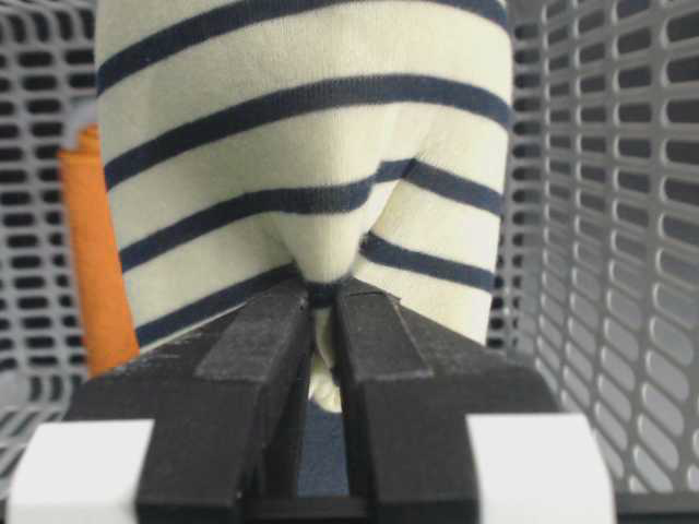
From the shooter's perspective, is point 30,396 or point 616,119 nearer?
point 616,119

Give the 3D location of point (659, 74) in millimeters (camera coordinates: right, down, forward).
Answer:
(127, -72, 272)

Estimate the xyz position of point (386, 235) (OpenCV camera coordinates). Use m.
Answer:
(0.012, -0.005, 0.166)

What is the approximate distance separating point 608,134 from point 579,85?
47 mm

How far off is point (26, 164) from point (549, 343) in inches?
11.91

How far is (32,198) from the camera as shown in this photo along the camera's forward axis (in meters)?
0.394

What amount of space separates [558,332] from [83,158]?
0.264 m

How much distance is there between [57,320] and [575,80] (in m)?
0.315

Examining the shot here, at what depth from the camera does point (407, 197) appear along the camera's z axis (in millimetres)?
166

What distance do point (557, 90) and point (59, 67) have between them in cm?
25.9

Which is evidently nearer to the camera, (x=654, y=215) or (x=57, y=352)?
(x=654, y=215)

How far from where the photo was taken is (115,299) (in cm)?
35.6

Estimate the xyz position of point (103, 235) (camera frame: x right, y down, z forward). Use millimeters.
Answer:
(-116, -11, 346)

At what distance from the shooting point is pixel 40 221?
0.392 meters

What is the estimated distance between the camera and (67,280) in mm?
414

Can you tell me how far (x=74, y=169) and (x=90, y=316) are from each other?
0.075 meters

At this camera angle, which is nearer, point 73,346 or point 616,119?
point 616,119

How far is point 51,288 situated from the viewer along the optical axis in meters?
0.405

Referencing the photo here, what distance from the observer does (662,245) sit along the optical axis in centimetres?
28.5

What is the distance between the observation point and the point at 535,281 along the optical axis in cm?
39.9

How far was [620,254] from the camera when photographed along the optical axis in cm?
31.0
